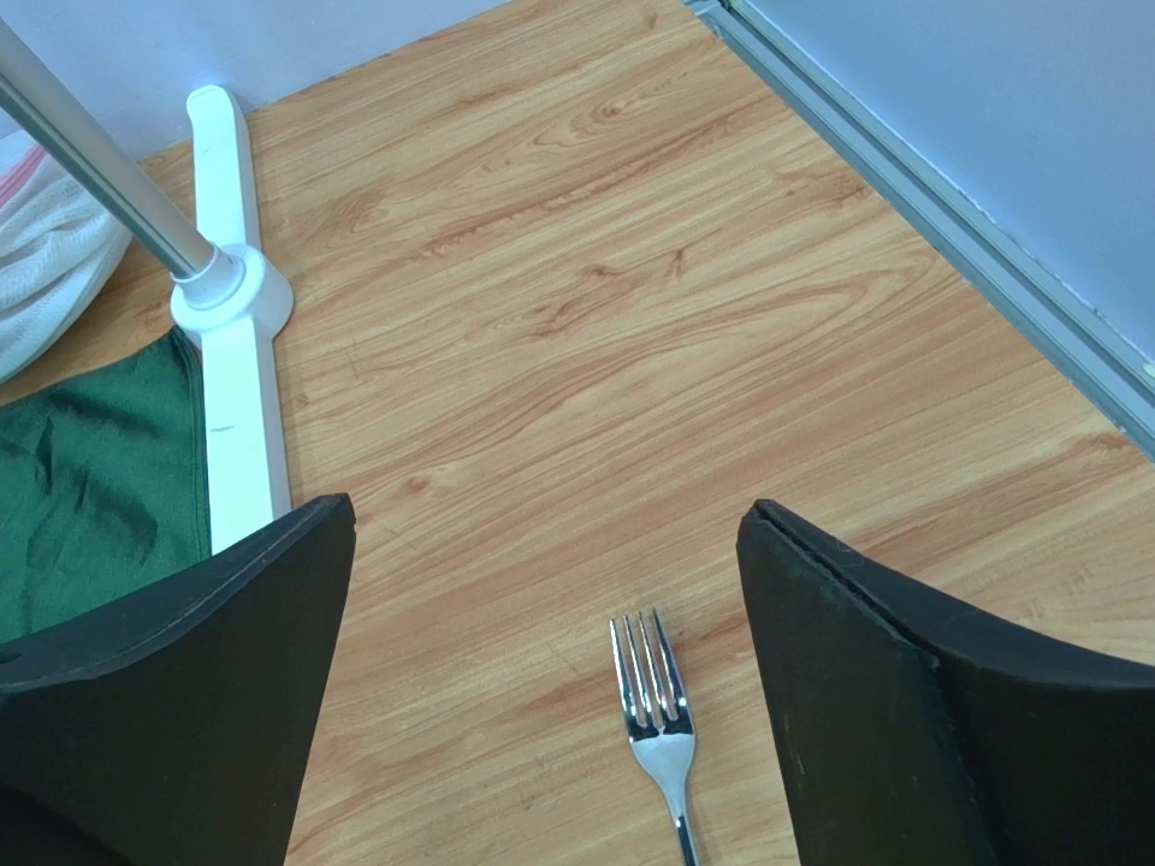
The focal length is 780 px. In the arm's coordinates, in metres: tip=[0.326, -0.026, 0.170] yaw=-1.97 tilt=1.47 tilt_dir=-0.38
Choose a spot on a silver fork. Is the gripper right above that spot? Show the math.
Silver fork: pixel (658, 723)
Where the gripper would land: (637, 713)
Error right in the picture ≈ 0.008 m
Error up in the picture ≈ -0.003 m
Picture right, in the arm's axes = (cos(yaw), sin(yaw)) = (cos(-1.97), sin(-1.97)) = (-0.389, -0.921)
Picture up, in the arm's axes = (-sin(yaw), cos(yaw)) = (0.921, -0.389)
Move = error right * picture right + error up * picture up = 0.008 * (-0.389, -0.921) + (-0.003) * (0.921, -0.389) = (-0.006, -0.006) m
Target = tip + move = (0.326, -0.026) + (-0.006, -0.006) = (0.320, -0.032) m
Length of the move = sqrt((-0.006)^2 + (-0.006)^2) = 0.008 m
Lined up (within 0.02 m)? 0.008 < 0.02, so yes
